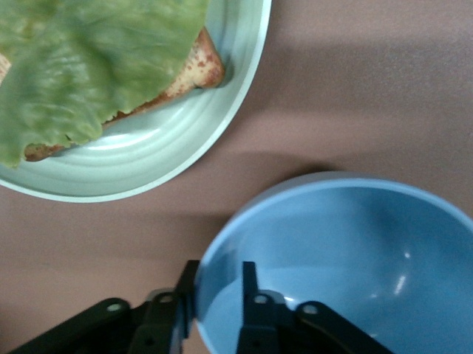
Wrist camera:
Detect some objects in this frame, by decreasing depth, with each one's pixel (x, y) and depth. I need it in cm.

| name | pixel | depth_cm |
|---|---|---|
| light green plate | [135, 155] | 16.0 |
| bread slice | [203, 68] | 12.6 |
| green lettuce leaf | [90, 61] | 11.3 |

